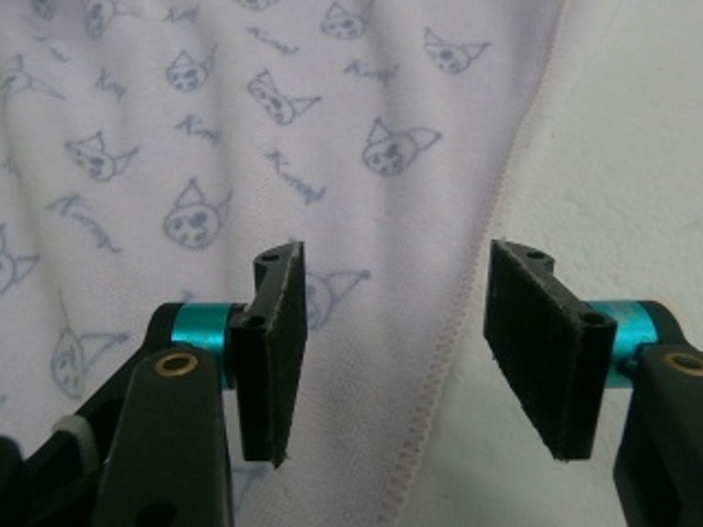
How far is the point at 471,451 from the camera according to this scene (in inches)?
4.46

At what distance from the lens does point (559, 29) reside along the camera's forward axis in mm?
197

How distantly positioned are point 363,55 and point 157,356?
0.166 m

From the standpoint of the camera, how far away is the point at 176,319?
0.262 feet

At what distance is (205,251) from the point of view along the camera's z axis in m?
0.151

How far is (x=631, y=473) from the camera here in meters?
0.069

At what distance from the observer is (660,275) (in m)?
0.134

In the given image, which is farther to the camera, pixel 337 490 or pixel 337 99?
pixel 337 99

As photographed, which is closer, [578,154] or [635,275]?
[635,275]

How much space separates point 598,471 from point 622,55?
0.515 feet

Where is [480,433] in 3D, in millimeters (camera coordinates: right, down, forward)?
(31, 41, 115)

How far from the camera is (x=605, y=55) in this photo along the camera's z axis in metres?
0.186

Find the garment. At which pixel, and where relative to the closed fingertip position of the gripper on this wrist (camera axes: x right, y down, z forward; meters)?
(216, 143), offset (-0.058, -0.051, 0.065)

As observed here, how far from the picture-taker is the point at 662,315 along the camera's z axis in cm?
7.8

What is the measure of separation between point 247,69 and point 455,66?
0.086 metres

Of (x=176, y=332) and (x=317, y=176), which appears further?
(x=317, y=176)

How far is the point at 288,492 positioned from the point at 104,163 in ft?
0.446

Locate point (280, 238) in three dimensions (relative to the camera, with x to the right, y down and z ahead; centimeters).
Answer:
(-2.3, -0.8, 15.1)
